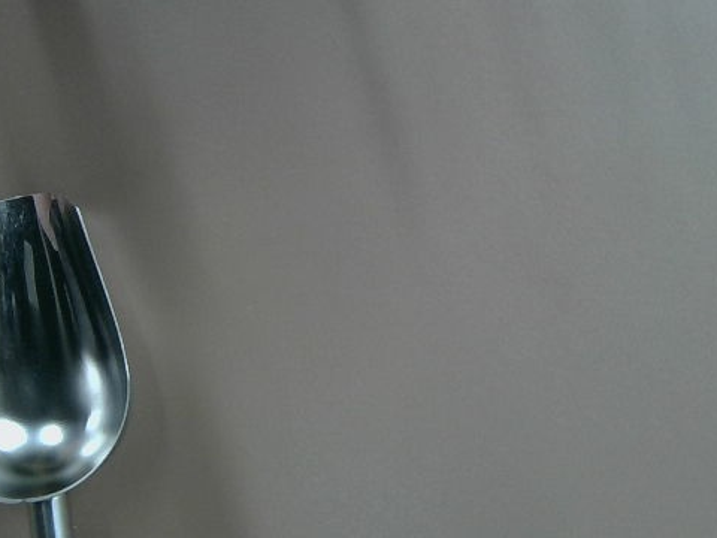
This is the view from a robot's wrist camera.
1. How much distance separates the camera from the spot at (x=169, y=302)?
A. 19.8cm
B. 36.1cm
B
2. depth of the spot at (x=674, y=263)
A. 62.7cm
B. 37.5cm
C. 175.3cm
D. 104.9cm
B
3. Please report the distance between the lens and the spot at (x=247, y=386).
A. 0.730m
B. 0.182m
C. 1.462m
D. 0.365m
D
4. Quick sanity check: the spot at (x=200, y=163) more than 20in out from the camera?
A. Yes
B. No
B
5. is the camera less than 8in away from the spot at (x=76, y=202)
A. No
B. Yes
A
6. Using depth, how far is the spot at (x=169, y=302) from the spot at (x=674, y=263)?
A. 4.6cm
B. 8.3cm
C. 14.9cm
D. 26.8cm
D
